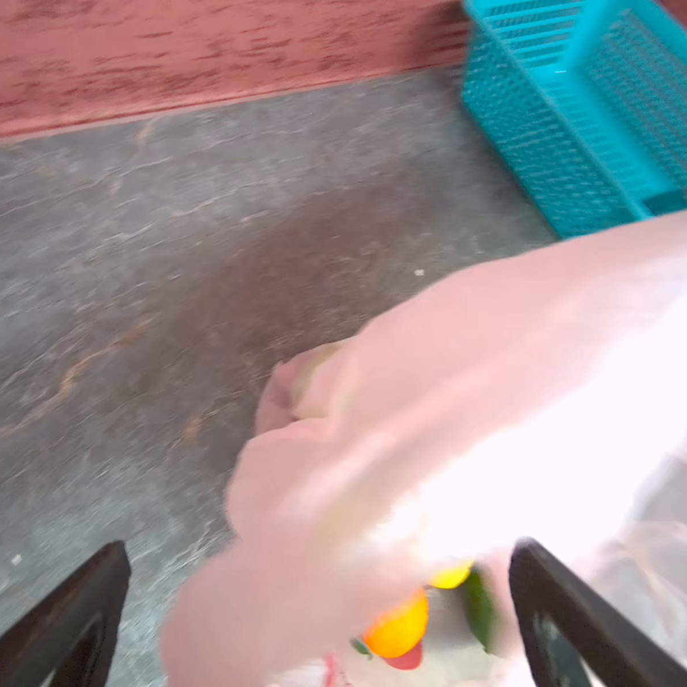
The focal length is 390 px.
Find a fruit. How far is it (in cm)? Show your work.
Pixel: (397, 631)
Edges: (371, 651), (428, 610)
Size in the image = √((428 − 371)² + (651 − 610)²) = 70 px
True size ≈ 4.4 cm
Distance from the camera = focal length × true size ÷ size in the image = 390 × 4.4 ÷ 70 = 24.5 cm
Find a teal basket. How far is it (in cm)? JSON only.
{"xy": [626, 127], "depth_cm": 53.1}
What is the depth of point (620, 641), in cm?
6.1
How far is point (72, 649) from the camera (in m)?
0.072
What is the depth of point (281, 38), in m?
0.464
